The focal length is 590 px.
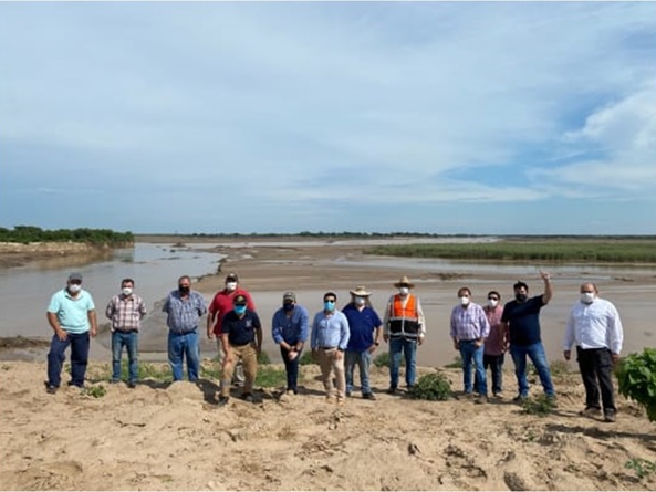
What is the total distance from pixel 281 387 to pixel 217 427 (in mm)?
2433

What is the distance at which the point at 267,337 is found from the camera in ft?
55.8

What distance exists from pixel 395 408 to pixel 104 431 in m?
3.85

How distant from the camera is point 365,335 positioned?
29.5 ft

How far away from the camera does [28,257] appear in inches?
2221

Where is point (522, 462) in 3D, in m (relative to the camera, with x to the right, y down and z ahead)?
(2.01, 2.23, 6.09)

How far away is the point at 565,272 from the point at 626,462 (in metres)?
37.8

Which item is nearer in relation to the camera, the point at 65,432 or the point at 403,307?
the point at 65,432

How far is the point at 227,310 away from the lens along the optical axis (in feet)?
29.6

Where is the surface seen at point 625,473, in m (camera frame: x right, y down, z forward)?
(2.92, 2.24, 5.80)

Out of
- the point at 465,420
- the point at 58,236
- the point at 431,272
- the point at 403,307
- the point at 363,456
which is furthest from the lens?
the point at 58,236

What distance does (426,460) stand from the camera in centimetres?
627

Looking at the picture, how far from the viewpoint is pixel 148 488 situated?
5.59m

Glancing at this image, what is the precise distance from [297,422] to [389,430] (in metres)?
1.19

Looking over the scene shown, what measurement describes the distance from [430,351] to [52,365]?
9433 mm

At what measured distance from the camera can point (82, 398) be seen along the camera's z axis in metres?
8.56

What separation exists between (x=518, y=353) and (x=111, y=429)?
5684 mm

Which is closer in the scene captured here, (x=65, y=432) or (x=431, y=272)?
(x=65, y=432)

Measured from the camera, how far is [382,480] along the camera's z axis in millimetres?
5836

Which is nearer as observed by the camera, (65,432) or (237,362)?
(65,432)

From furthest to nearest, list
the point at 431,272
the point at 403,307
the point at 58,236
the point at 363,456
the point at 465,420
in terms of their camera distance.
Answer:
1. the point at 58,236
2. the point at 431,272
3. the point at 403,307
4. the point at 465,420
5. the point at 363,456

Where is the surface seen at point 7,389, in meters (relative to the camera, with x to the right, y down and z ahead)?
(-4.96, 2.22, 9.13)

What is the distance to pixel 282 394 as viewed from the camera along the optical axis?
898 centimetres
